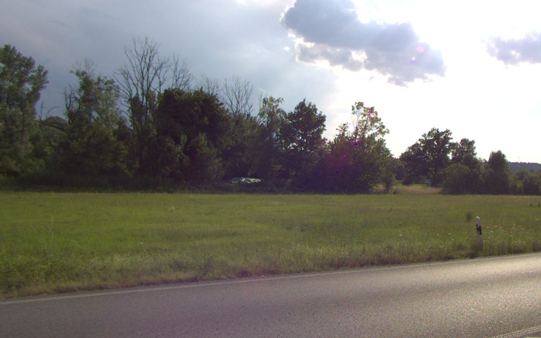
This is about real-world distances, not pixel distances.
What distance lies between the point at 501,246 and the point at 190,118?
4528cm

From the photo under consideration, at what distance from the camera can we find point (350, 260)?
849 centimetres

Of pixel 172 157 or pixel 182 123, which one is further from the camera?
pixel 182 123

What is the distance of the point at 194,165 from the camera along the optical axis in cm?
5214

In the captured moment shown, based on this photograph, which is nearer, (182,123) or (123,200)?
(123,200)

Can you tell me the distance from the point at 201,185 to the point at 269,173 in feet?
55.3

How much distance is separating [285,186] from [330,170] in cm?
845

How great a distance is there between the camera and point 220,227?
14.4 m

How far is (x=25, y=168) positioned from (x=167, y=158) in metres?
12.9

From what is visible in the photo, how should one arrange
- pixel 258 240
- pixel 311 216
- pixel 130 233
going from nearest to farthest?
pixel 258 240 < pixel 130 233 < pixel 311 216

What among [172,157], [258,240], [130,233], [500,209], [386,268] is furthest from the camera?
[172,157]

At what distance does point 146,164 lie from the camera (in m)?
43.6

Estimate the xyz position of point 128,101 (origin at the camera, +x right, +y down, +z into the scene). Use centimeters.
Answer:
(-1937, -881, 5820)

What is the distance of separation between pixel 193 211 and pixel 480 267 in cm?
1597

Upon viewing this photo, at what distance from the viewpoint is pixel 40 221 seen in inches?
642

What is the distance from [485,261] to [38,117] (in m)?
42.4

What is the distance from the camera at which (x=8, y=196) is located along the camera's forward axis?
28.2 metres

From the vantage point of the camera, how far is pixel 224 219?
18074 mm

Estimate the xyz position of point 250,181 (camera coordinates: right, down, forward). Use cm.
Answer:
(-236, 149, 5090)

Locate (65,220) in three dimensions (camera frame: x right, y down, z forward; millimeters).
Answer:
(-8175, 2026, 16913)

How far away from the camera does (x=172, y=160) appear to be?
4496 cm

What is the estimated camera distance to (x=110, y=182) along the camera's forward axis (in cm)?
4065

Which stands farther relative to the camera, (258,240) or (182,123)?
(182,123)
